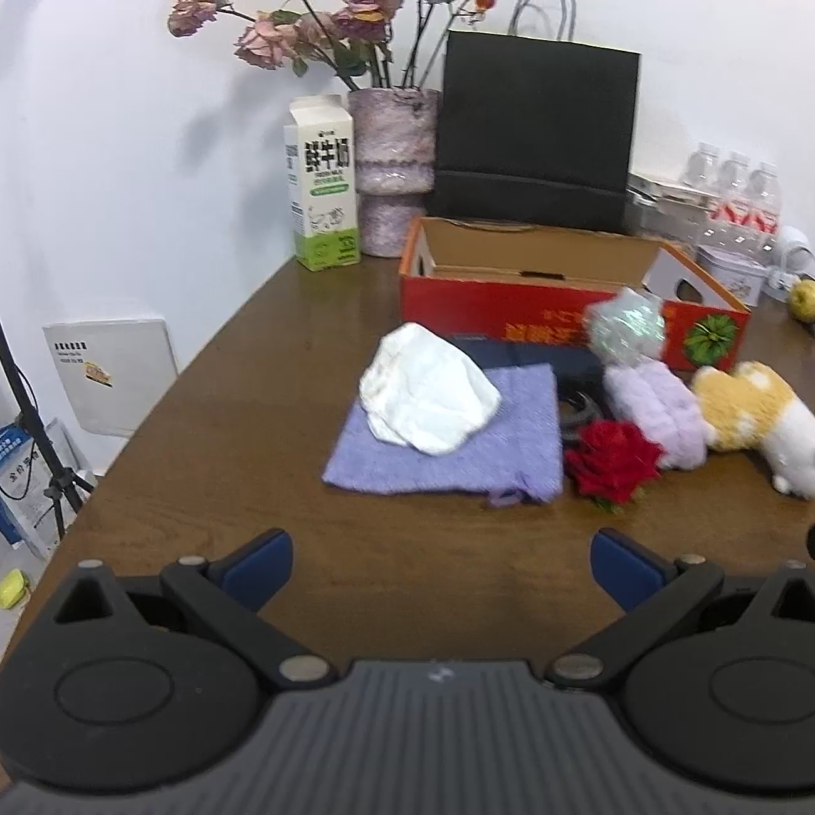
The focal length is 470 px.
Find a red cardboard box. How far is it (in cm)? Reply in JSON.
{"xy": [531, 293], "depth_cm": 36.3}
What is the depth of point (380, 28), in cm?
38.2
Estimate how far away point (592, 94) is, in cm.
46.5
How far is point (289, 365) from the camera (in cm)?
38.8
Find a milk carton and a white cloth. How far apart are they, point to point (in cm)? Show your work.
Milk carton: at (319, 131), depth ~ 47.6 cm
White cloth: at (423, 394), depth ~ 30.3 cm
Gap in the image plane ~ 35.8 cm
Depth gap = 47.6 - 30.3 = 17.3 cm
Distance = sqrt(gap in the image plane**2 + depth gap**2) = sqrt(35.8**2 + 17.3**2) = 39.8 cm
